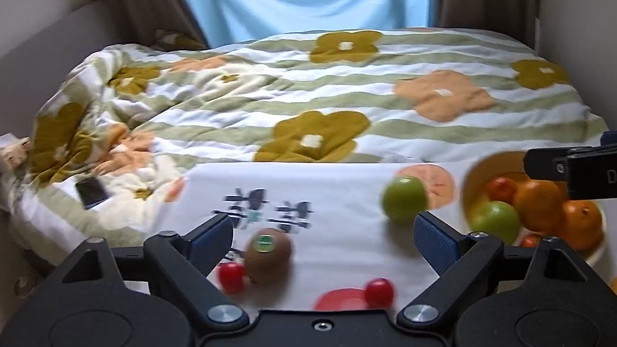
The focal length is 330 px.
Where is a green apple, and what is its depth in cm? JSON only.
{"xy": [404, 200], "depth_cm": 35.3}
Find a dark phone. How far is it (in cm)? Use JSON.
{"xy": [92, 192], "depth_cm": 75.4}
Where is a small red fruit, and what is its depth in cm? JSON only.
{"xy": [379, 291], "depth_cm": 28.7}
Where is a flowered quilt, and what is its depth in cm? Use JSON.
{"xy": [136, 116], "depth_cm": 101.3}
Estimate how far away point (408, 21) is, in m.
1.589
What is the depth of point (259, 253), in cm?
32.1
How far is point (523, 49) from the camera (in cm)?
113.8
